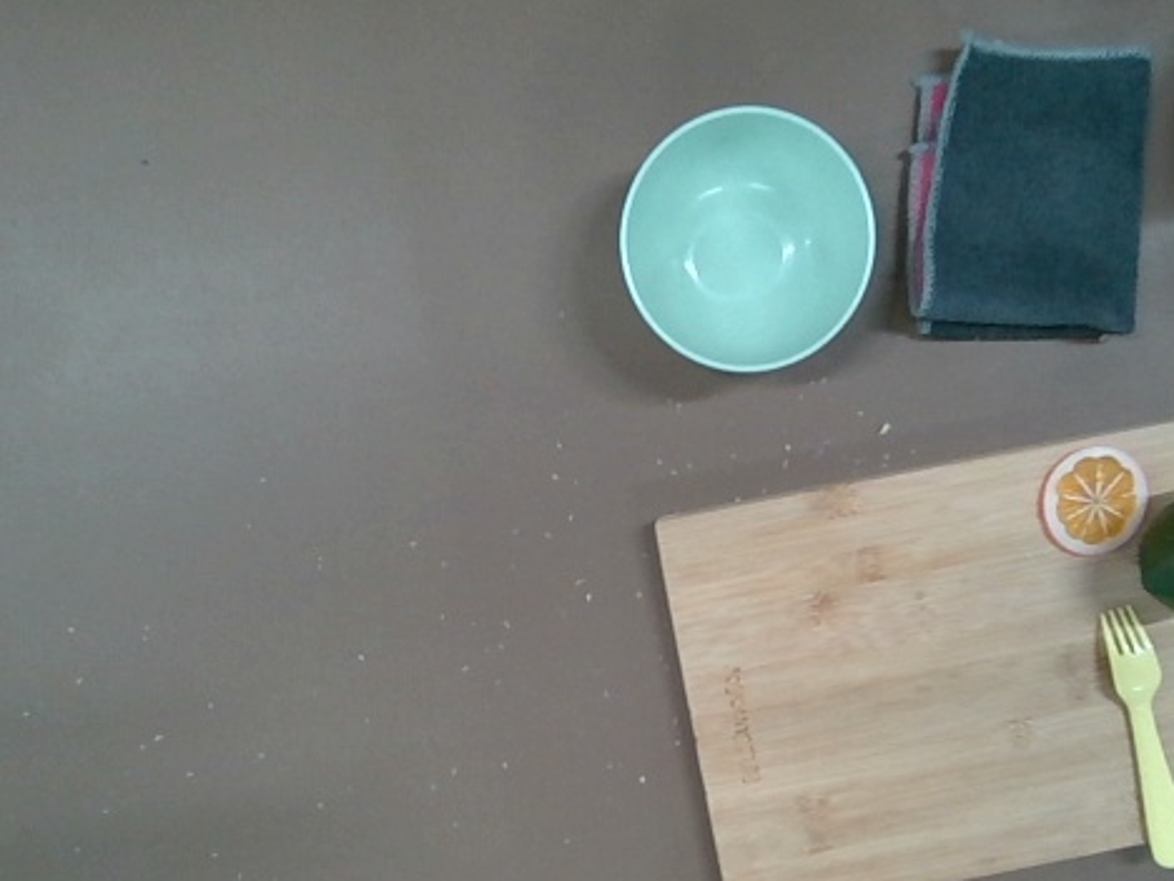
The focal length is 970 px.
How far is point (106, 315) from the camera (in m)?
0.505
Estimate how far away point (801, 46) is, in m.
0.487
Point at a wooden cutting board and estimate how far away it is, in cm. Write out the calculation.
Location: (911, 726)
Endpoints: (955, 464), (1032, 864)
Size in the image = sqrt((1032 - 955)^2 + (864 - 464)^2) = 407 px
True size: about 23.6 cm
Depth = focal length * true size / size in the image = 970 * 23.6 / 407 = 56.2 cm
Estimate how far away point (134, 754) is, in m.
0.549
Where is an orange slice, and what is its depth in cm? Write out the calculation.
Location: (1097, 490)
Endpoints: (1042, 501), (1147, 501)
Size in the image = 1147 - 1042 = 105 px
True size: about 5.7 cm
Depth = focal length * true size / size in the image = 970 * 5.7 / 105 = 52.7 cm
